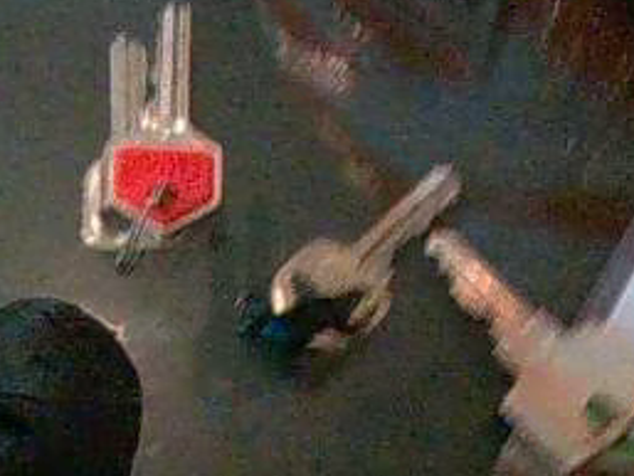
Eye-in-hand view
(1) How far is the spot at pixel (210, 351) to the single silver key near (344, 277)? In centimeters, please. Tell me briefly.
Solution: About 2.8 cm.
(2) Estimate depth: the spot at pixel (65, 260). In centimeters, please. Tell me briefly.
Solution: Looks like 18.7 cm.
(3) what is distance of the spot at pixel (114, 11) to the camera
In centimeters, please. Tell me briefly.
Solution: Close to 20.5 cm.
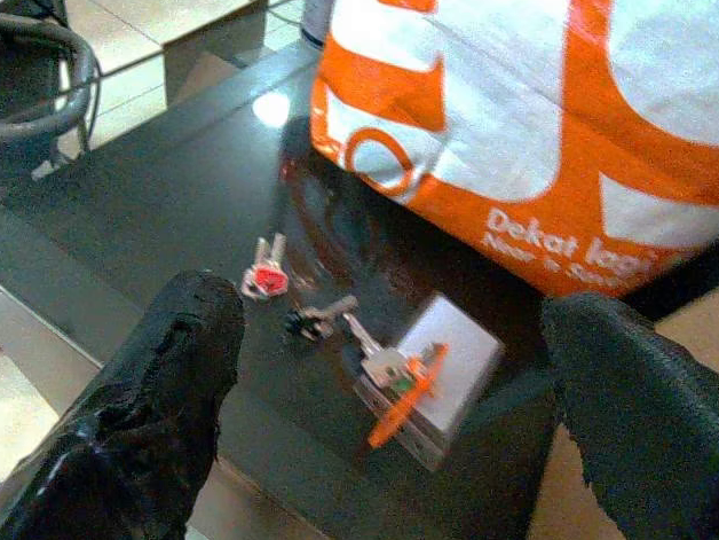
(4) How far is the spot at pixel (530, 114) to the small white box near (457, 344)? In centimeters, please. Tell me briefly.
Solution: About 14.3 cm.
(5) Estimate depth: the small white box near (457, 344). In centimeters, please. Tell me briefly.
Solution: Looks like 29.7 cm.
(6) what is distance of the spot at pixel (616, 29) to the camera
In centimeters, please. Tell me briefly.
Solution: Close to 19.7 cm.
